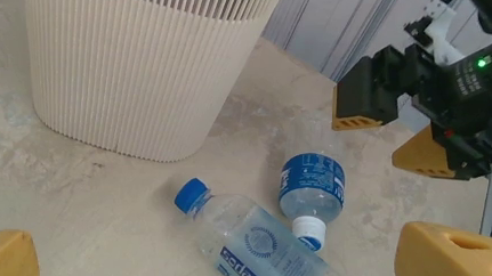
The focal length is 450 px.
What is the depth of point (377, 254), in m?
0.466
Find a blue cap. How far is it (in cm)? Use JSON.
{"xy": [194, 188], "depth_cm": 41.6}
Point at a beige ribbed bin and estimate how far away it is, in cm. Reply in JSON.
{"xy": [140, 42], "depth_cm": 36.0}
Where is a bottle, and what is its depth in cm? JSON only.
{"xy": [252, 250], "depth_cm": 37.1}
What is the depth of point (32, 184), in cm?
41.8
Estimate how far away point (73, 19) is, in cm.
35.6
